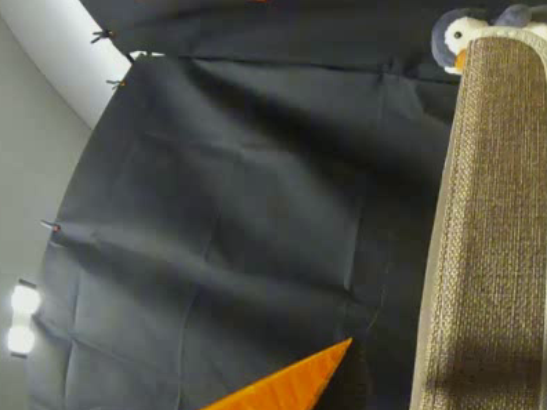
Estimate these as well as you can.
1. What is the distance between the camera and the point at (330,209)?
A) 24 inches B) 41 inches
B
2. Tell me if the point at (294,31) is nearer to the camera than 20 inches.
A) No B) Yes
A
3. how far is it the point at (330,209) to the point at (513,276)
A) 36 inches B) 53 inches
A
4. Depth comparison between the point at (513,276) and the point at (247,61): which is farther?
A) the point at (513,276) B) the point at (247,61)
B
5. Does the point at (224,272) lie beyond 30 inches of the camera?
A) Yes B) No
A
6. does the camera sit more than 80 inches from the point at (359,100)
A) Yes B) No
B
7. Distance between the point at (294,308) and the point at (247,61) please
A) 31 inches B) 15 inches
A
